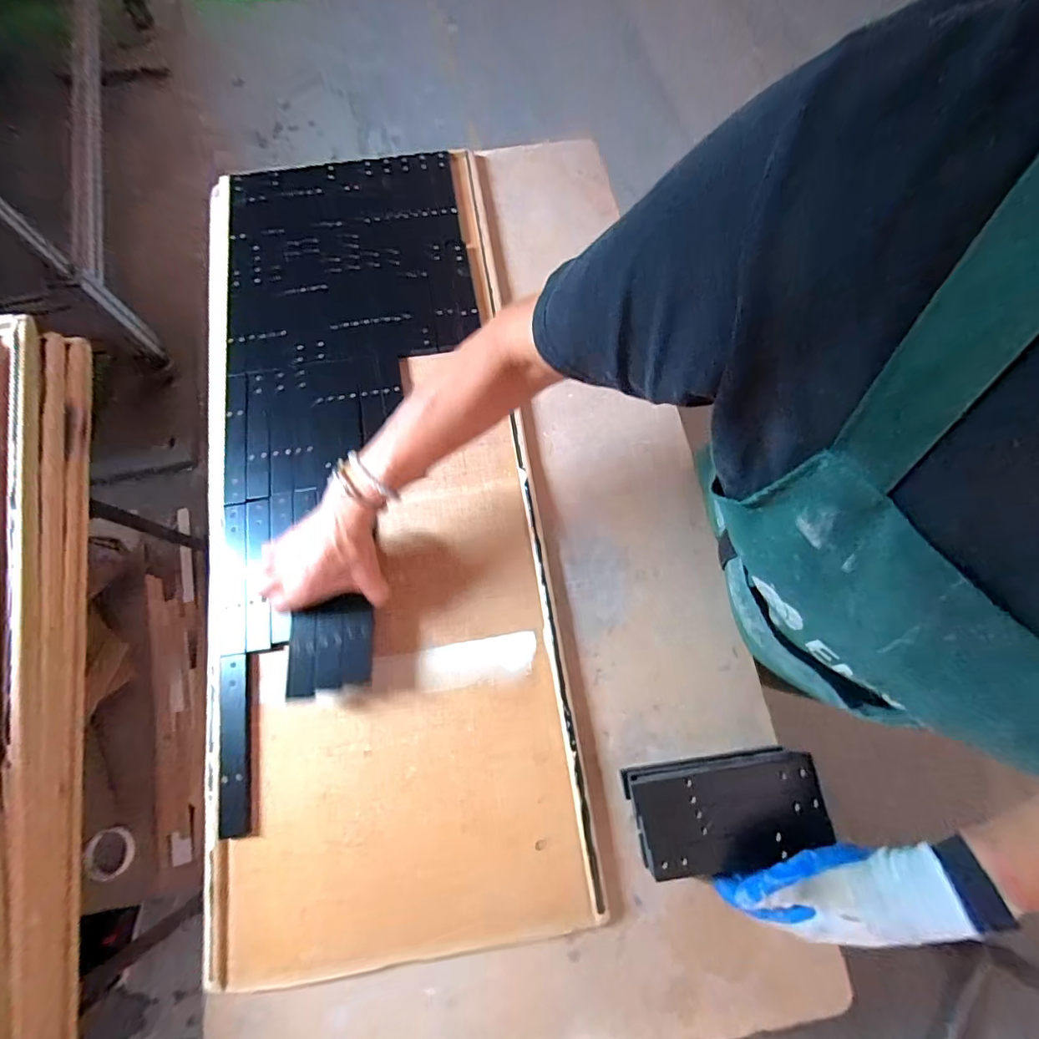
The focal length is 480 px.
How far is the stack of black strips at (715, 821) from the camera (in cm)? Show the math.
Edges: (637, 831), (825, 802)
Actual size ~ 20.2 cm
Size in pixels = sqrt((825 - 637)**2 + (831 - 802)**2) = 190 px
Distance = focal length * actual size / size in pixels = 480 * 20.2 / 190 = 51.0 cm
